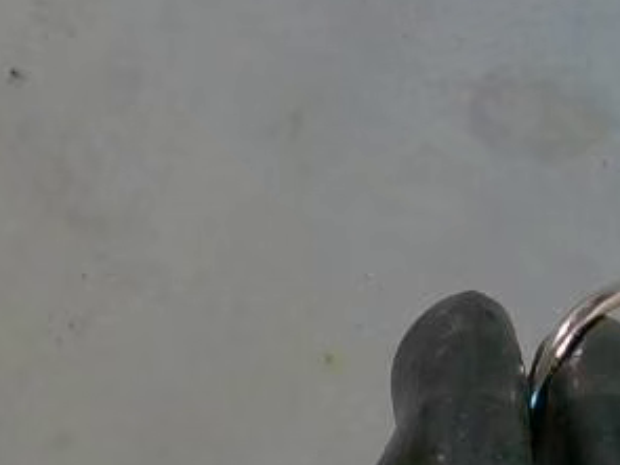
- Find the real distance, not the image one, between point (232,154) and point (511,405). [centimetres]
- Somewhere around 50.0 centimetres.
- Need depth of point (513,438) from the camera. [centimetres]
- Somewhere near 6.8 centimetres.
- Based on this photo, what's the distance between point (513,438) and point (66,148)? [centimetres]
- The distance is about 61.5 centimetres.
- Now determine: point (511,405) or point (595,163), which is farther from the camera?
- I think point (595,163).
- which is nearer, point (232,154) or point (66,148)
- It looks like point (232,154) is nearer.
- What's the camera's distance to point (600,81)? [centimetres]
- Depth: 42.9 centimetres.
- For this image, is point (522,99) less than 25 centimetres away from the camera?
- no
